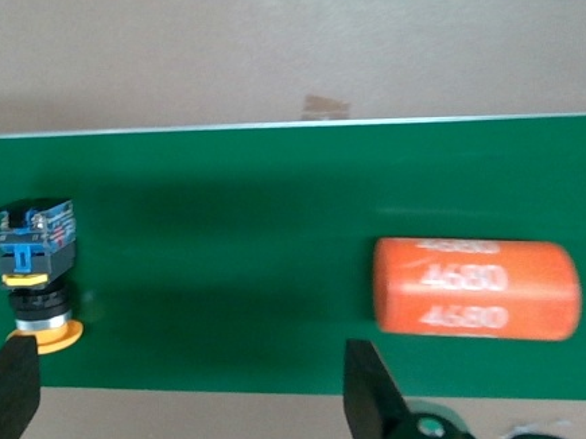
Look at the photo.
Would pushing the orange cylinder @ (438, 287) toward the gripper mean moving it leftward in the camera's view?
yes
Should a rope on the orange cylinder @ (438, 287) be pulled leftwards to centre it in the frame?
yes
